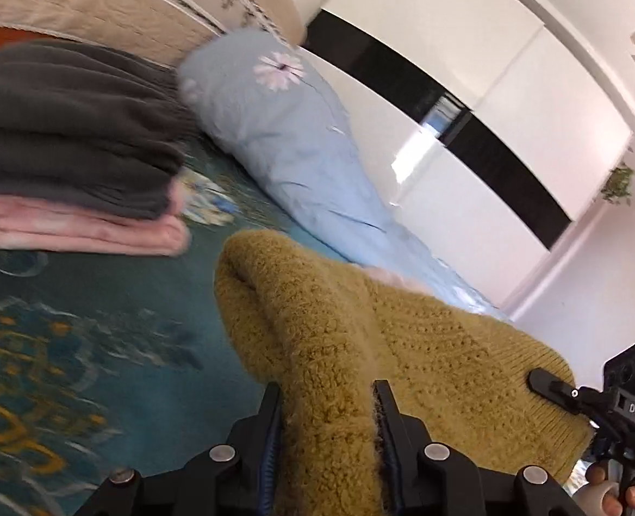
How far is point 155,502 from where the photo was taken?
2.20 inches

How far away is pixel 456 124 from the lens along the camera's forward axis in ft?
5.808

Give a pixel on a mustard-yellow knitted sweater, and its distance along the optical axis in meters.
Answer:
(326, 344), 0.108 meters

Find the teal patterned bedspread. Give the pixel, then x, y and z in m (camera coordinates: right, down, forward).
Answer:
(54, 344), at (-0.177, 0.050, 0.167)

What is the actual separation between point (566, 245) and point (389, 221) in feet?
10.791

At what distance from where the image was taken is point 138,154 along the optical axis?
0.871ft

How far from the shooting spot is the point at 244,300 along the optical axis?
5.88 inches

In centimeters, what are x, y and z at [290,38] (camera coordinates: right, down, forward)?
(-13.2, -105.2, 133.2)

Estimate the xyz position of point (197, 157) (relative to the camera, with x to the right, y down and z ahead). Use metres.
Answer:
(-0.269, -0.233, 0.698)

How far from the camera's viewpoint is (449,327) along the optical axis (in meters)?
0.204

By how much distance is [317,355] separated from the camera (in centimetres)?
10.4

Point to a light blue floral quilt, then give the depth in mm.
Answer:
(293, 147), 784 mm

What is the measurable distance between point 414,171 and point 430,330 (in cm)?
185.7

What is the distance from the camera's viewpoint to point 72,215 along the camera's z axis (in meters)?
0.247

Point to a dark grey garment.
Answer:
(54, 125)

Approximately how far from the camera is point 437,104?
1.747 metres

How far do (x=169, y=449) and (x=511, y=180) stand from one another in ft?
7.208

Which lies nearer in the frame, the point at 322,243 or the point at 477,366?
the point at 477,366

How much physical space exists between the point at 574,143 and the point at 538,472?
8.096ft

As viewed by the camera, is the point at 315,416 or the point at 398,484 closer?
the point at 398,484

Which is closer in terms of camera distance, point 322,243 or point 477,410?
point 477,410
